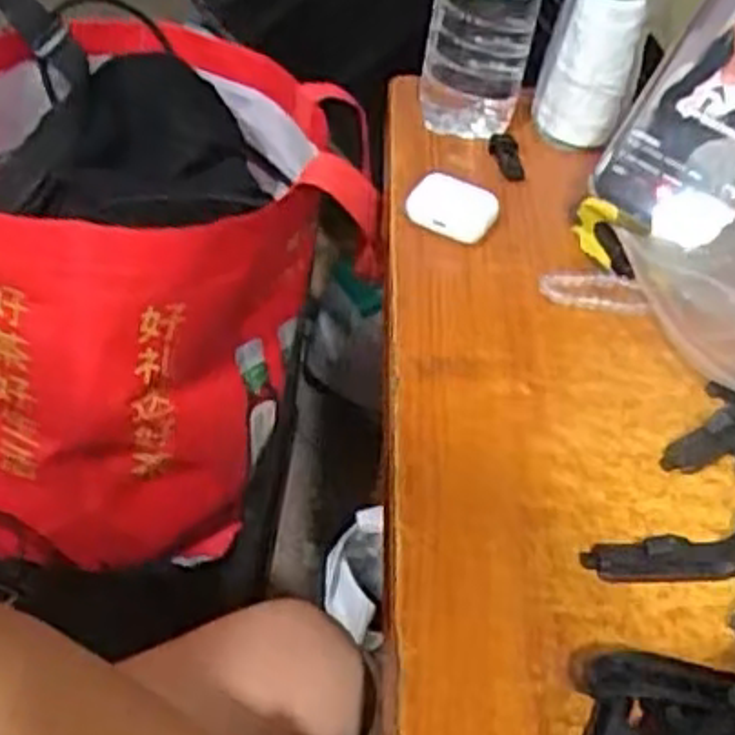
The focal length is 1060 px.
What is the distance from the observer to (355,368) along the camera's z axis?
1.192 metres

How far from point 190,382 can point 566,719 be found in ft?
1.255

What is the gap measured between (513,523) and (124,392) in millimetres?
307

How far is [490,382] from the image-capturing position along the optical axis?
1.693 feet

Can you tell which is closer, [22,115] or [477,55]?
[477,55]

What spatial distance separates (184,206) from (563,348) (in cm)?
27.2

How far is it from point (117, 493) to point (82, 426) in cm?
9.9

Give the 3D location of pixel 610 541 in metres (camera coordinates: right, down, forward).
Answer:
(0.106, 0.076, 0.458)

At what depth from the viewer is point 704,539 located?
46.5cm

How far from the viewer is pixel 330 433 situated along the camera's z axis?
4.157ft

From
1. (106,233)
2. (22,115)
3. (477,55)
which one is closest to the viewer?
(106,233)

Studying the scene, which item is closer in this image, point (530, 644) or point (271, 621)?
point (530, 644)

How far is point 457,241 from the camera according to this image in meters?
0.599

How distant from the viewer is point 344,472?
4.200ft

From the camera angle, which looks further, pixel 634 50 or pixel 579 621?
pixel 634 50

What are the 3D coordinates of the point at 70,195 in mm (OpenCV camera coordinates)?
(-191, -110, 679)

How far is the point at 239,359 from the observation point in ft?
2.418

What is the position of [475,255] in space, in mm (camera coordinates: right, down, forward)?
(62, -64, 598)

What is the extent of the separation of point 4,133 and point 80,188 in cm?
19.9

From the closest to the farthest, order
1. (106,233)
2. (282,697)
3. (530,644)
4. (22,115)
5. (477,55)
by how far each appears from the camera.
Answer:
1. (530,644)
2. (282,697)
3. (106,233)
4. (477,55)
5. (22,115)

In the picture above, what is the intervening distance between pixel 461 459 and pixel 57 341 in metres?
0.278

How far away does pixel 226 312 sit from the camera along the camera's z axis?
69.1 cm

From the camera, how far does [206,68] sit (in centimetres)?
80.6
